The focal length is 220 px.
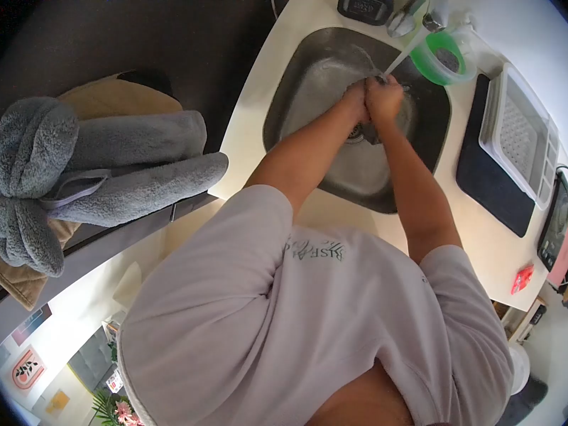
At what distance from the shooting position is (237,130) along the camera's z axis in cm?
41.7

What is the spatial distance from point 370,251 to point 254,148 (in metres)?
0.295

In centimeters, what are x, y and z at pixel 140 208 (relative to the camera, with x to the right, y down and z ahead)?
(-14.0, -0.6, 18.1)

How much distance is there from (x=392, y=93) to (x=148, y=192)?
40.1 cm

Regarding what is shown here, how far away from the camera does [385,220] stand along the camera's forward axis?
0.442 m

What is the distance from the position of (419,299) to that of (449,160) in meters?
0.370

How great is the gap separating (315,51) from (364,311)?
0.590 metres

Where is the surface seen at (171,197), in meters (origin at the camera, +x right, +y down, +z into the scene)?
(-0.127, -0.018, 0.223)

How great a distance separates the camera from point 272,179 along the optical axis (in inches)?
11.51

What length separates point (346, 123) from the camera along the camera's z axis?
1.116 ft

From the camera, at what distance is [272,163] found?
0.295m

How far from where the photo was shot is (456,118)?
0.347 meters

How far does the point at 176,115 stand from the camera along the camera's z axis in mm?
210

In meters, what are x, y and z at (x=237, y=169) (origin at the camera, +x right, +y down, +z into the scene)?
(-0.096, -0.089, 0.436)

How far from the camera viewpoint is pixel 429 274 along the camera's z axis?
9.00 inches

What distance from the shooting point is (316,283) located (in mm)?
176

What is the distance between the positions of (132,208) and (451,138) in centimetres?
57.9
